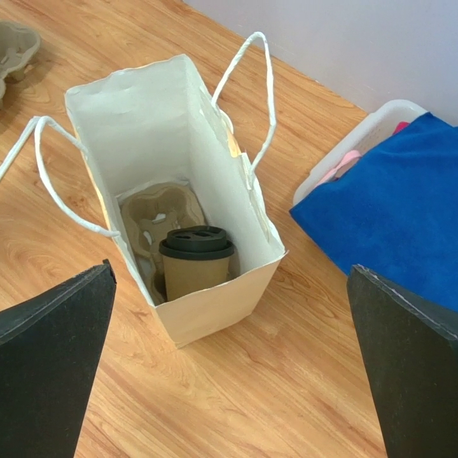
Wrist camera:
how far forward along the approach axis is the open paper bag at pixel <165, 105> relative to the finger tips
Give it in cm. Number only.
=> 29.1
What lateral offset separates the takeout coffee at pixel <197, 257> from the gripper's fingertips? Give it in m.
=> left 0.039
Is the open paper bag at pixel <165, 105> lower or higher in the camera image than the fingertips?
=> higher
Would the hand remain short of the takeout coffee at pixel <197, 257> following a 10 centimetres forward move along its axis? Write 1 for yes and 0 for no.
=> 1
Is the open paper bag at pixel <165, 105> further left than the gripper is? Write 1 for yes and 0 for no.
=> 1
